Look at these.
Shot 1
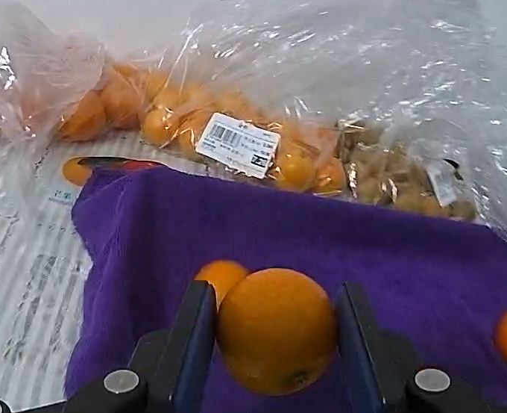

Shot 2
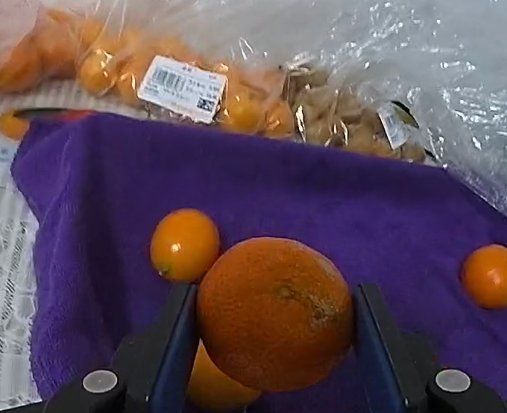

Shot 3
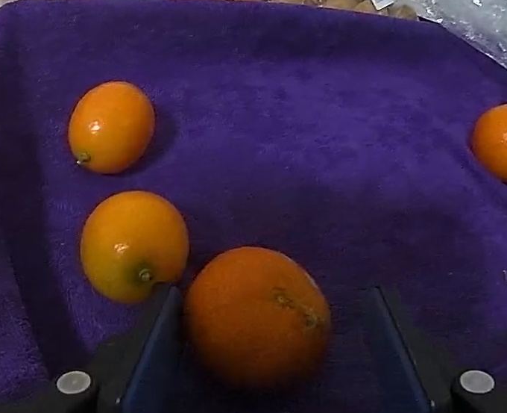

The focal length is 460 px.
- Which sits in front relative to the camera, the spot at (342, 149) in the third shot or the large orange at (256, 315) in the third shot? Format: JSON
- {"result": "large orange at (256, 315) in the third shot"}
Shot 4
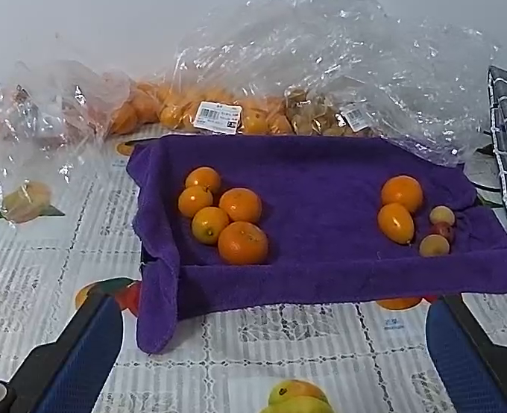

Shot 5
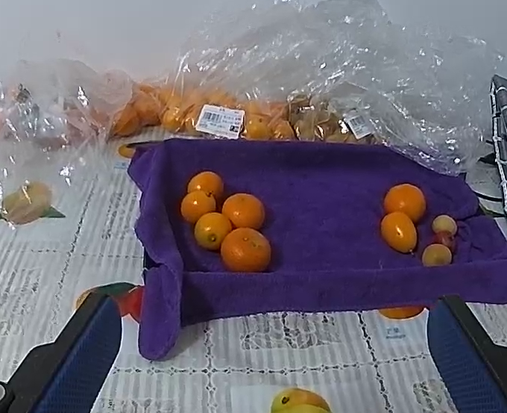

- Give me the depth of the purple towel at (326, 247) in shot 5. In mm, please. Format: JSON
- {"result_mm": 418}
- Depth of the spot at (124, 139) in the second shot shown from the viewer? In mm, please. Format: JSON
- {"result_mm": 240}
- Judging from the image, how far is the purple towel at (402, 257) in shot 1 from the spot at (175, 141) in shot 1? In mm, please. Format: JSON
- {"result_mm": 192}
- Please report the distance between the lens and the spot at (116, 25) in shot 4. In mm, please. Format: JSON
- {"result_mm": 587}
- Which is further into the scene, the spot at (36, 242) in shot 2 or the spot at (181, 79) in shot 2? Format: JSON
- {"result": "spot at (181, 79) in shot 2"}
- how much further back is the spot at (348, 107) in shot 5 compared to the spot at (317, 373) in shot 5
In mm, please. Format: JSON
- {"result_mm": 239}
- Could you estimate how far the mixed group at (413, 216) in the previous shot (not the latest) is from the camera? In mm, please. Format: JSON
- {"result_mm": 451}
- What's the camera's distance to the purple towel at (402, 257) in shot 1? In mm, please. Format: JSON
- {"result_mm": 310}
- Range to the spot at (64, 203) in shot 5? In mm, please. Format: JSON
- {"result_mm": 446}
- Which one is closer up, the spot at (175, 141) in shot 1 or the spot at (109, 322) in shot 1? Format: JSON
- {"result": "spot at (109, 322) in shot 1"}
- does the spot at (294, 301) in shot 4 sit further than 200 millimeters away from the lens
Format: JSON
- {"result": true}
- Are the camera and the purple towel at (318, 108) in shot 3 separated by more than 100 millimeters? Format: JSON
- {"result": true}
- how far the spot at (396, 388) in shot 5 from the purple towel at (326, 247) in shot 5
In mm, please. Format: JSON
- {"result_mm": 152}
